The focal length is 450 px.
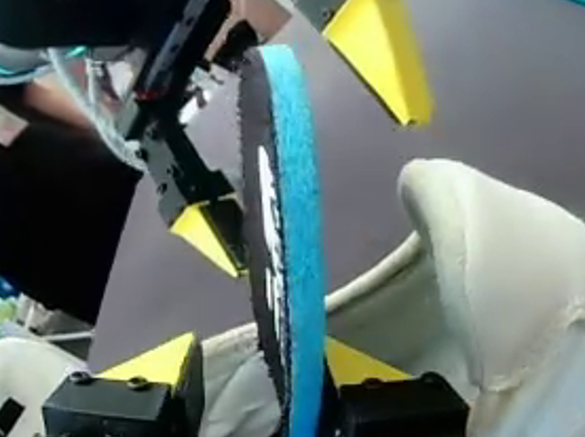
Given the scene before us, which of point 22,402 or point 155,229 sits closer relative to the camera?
point 22,402

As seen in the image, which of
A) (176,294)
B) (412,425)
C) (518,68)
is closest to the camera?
(412,425)

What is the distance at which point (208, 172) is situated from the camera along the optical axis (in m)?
0.19

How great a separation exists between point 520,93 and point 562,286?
0.20 metres

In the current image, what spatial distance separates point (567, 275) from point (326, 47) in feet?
1.60

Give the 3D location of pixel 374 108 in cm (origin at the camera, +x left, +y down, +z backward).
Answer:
(-6.9, -8.9, -35.4)

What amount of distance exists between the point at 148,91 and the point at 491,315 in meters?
0.17

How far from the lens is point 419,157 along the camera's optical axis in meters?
0.28

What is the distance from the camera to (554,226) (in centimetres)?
8.3

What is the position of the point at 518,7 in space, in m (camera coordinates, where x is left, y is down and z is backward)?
(-0.171, -0.150, -0.271)

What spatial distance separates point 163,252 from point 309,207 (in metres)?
0.49

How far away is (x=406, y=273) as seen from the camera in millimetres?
124

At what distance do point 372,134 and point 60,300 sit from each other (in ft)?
2.58

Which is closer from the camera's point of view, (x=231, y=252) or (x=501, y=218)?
(x=501, y=218)

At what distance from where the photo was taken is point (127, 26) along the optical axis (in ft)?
0.54

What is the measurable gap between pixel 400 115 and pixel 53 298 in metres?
0.92

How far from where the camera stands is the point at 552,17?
239mm

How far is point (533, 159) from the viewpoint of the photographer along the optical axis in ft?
0.68

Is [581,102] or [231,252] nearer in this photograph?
[231,252]

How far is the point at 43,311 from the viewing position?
1.85 meters

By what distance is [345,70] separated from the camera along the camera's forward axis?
43.4 centimetres

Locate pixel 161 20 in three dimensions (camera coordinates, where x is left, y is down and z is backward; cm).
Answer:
(5.2, -7.9, -16.0)

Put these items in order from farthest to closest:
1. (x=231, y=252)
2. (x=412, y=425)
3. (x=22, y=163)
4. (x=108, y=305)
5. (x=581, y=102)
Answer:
(x=22, y=163), (x=108, y=305), (x=581, y=102), (x=231, y=252), (x=412, y=425)
